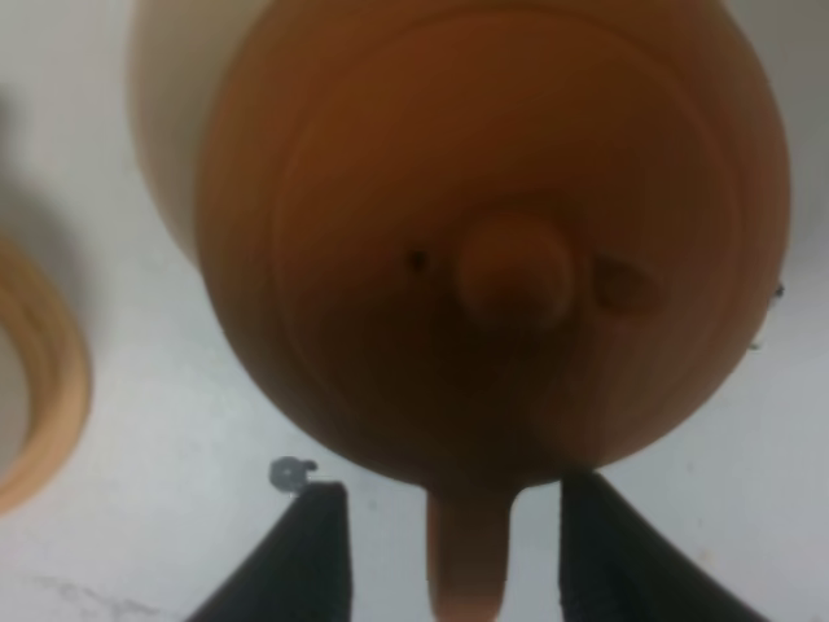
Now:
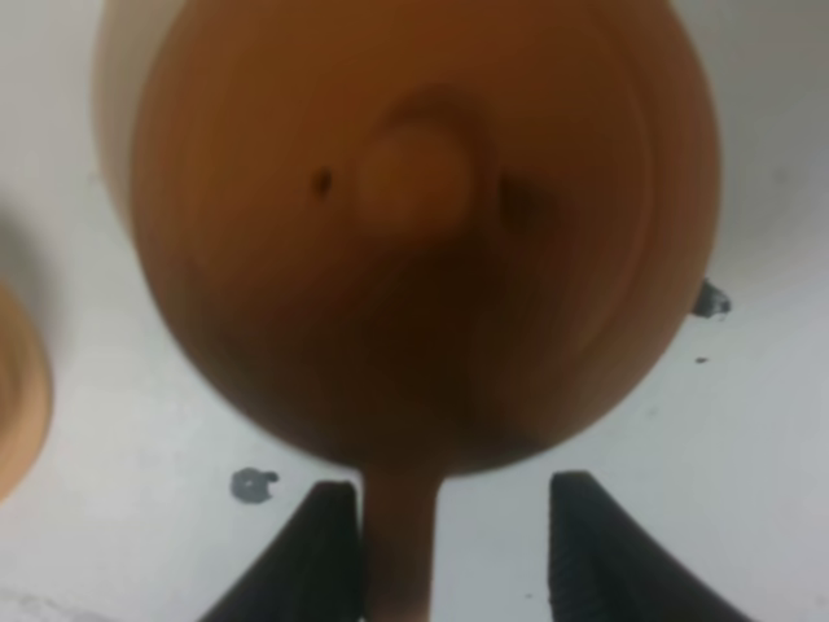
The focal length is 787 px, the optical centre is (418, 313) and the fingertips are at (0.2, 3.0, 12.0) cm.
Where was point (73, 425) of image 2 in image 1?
[112, 414]
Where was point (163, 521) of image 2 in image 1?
[201, 511]
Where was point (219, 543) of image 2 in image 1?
[257, 533]
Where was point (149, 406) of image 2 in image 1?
[188, 396]
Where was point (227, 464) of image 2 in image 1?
[265, 454]
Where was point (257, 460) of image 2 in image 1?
[295, 450]
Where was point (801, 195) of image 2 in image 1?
out of view
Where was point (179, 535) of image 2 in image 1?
[217, 525]
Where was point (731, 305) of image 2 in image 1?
[783, 291]
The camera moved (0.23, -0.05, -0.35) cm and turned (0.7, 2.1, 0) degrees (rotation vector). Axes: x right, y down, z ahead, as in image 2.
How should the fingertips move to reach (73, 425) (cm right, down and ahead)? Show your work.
Same point in image 1: (112, 414)
Lens distortion: small
With the camera's turn undone = (112, 414) rotated by (-0.7, -2.1, 0) degrees = (78, 425)
Shift in x = 78 − 73 = 5 px, too small to triangulate
Estimated depth ≈ 17.6 cm
Right of the camera = (x − centre x) × depth ÷ focal length = (73 − 418) × 17.6 ÷ 787 = -7.7 cm
Down from the camera = (y − centre y) × depth ÷ focal length = (425 − 313) × 17.6 ÷ 787 = 2.5 cm
Offset = (right, down, depth) − fingertips = (-7.7, 2.5, 17.6) − (0.2, 3.0, 12.0) = (-7.9, -0.5, 5.6) cm
If I closed now, would that point be between the fingertips? no
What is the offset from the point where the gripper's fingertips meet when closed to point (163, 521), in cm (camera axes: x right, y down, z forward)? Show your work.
Same point in image 1: (201, 511)
Lens distortion: small
With the camera's turn undone = (201, 511) rotated by (-0.7, -2.1, 0) degrees = (169, 523)
Shift in x = 169 − 163 = 6 px, too small to triangulate
Estimated depth ≈ 18.3 cm
Right of the camera = (x − centre x) × depth ÷ focal length = (163 − 418) × 18.3 ÷ 787 = -5.9 cm
Down from the camera = (y − centre y) × depth ÷ focal length = (521 − 313) × 18.3 ÷ 787 = 4.8 cm
Offset = (right, down, depth) − fingertips = (-5.9, 4.8, 18.3) − (0.2, 3.0, 12.0) = (-6.1, 1.8, 6.3) cm
If I closed now, would that point be between the fingertips? no
